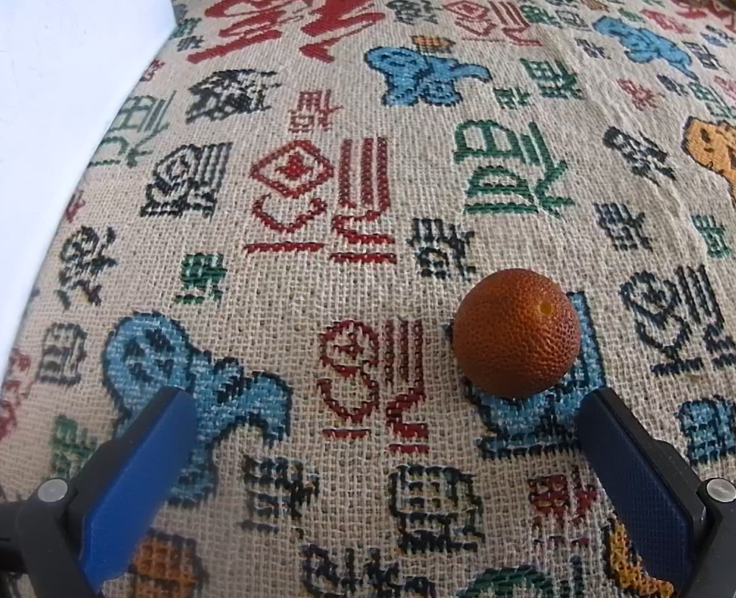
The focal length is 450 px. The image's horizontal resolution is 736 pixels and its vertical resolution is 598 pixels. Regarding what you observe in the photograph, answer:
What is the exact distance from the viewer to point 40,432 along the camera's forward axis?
0.11 metres

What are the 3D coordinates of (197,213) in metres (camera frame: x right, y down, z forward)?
(-0.061, -0.030, 0.152)

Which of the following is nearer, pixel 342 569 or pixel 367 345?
pixel 342 569

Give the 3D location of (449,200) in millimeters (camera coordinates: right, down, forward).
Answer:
(28, -34, 152)

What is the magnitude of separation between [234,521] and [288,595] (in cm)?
2.2

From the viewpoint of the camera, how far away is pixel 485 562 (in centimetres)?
9.3

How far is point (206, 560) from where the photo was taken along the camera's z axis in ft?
0.31

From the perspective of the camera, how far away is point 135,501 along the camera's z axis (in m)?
0.08

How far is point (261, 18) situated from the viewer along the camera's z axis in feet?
0.79

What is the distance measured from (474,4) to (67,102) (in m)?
0.25

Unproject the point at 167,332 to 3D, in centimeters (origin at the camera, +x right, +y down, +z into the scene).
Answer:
(-6.0, 1.1, 12.7)

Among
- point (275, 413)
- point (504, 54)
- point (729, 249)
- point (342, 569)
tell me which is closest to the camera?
point (342, 569)

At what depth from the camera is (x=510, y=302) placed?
99 mm

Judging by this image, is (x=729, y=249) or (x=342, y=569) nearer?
(x=342, y=569)

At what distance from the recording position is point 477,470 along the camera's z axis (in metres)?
0.10

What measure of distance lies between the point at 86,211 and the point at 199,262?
0.215ft

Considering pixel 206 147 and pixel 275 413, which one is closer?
pixel 275 413

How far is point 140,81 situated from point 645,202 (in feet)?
0.84

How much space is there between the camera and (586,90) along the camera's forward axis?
0.620ft

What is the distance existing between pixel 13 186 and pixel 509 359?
0.17 m

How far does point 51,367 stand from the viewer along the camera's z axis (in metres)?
0.12

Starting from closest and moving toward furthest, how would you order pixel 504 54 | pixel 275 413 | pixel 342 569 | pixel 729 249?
pixel 342 569, pixel 275 413, pixel 729 249, pixel 504 54
